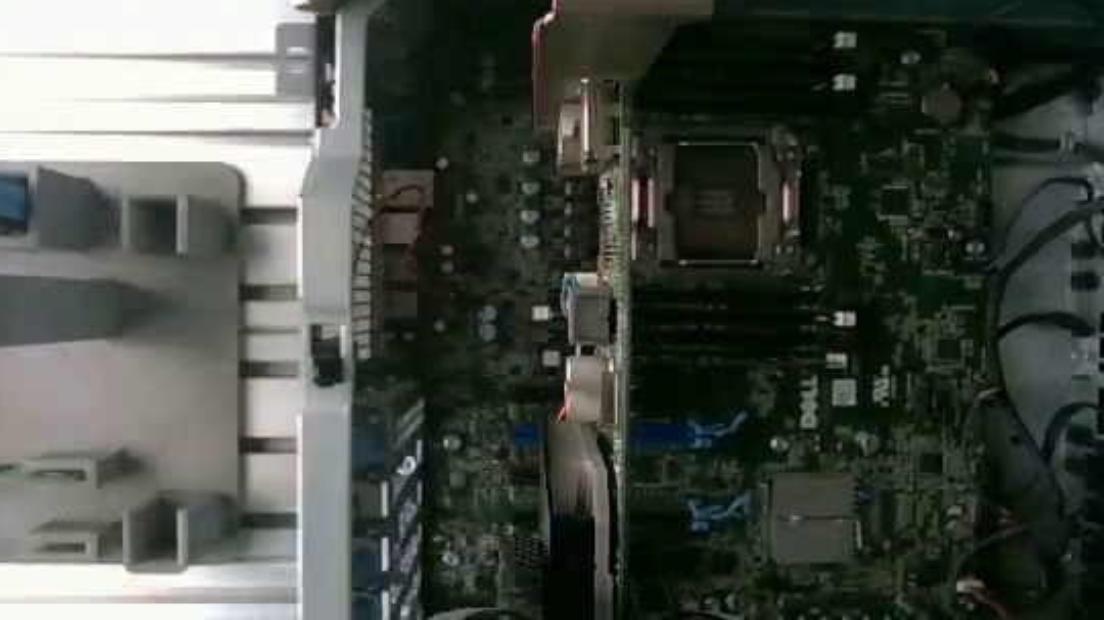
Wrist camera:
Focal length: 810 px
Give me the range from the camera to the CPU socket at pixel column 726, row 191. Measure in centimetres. Roughly 40.0 cm from the viewpoint.
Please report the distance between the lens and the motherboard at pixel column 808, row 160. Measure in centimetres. Around 40.3 cm.
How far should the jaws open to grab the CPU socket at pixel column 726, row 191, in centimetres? About 7.1 cm.
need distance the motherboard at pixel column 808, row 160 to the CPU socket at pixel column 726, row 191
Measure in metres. 0.045 m or so.
